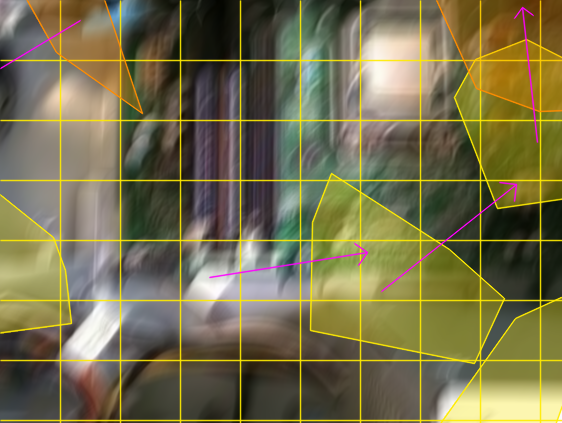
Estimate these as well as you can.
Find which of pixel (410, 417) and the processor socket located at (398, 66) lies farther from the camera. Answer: processor socket located at (398, 66)
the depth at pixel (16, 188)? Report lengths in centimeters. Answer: 23.7
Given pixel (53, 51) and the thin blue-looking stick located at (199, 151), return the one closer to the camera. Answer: thin blue-looking stick located at (199, 151)
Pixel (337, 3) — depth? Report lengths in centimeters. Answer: 10.6
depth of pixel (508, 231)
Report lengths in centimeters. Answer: 21.5
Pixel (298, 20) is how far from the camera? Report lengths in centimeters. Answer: 22.3
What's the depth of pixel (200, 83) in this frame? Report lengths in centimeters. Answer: 20.1
